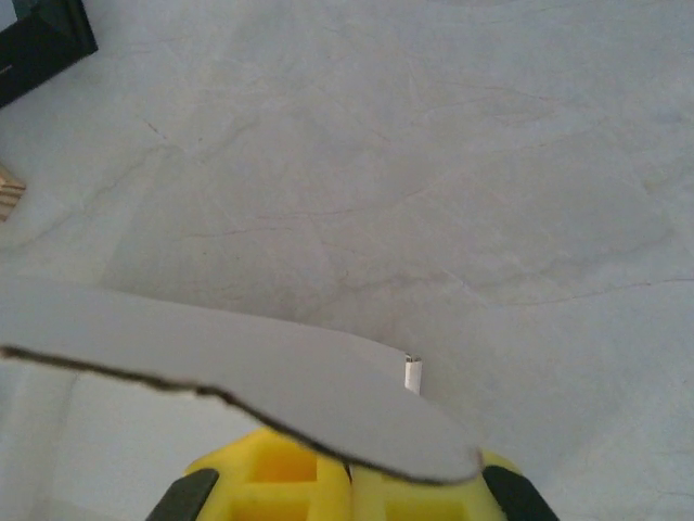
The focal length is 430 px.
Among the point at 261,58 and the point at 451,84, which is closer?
the point at 451,84

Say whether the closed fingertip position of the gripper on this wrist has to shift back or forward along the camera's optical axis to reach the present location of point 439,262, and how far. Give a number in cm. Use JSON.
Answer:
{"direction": "forward", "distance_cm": 11.8}

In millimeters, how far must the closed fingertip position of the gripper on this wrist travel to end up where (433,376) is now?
122

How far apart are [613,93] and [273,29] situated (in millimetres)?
185

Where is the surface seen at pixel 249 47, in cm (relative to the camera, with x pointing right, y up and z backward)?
(-5.5, 12.7, -25.1)

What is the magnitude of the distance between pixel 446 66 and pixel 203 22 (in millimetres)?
153

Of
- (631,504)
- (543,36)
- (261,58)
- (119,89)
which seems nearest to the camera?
(631,504)

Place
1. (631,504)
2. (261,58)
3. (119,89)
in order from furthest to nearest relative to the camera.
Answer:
(119,89), (261,58), (631,504)

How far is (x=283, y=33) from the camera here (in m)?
0.25

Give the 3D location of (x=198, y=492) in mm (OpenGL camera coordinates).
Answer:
(-20, -32, -58)

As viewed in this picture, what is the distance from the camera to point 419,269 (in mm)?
213

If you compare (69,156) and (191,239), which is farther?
(69,156)

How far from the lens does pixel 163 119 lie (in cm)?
25.9

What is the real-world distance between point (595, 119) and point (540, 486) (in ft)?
0.56

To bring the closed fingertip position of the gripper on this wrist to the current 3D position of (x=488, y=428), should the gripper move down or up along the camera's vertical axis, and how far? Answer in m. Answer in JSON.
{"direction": "down", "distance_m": 0.042}

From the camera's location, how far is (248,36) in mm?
252

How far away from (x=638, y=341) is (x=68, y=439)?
0.31 metres

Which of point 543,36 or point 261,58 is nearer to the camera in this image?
point 543,36

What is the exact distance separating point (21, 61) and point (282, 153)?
7.10 inches

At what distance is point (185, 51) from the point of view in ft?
0.86

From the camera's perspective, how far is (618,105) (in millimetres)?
200

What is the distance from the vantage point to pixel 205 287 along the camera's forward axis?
9.42 inches

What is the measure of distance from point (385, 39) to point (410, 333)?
159mm

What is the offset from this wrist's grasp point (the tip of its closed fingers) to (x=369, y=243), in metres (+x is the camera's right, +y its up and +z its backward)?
(0.013, 0.045, -0.128)

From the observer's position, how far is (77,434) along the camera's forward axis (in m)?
0.25

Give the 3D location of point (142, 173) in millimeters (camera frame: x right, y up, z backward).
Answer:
(-122, 54, -259)

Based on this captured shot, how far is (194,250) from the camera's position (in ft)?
0.80
